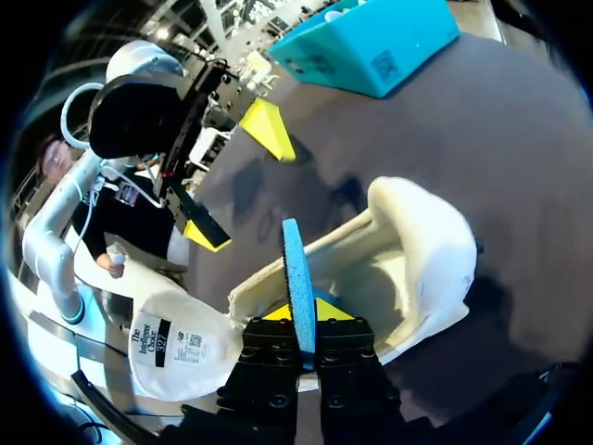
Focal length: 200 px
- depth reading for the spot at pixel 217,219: 19 inches.
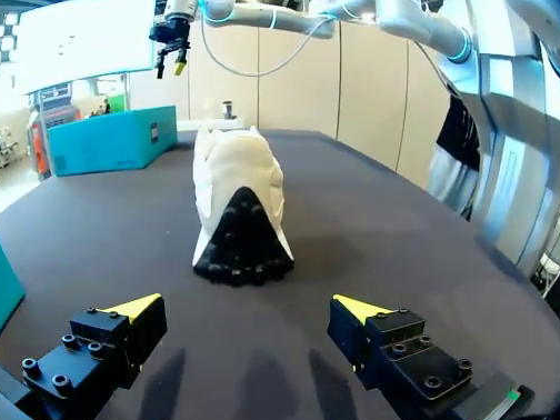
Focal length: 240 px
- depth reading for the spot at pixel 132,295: 6 inches.
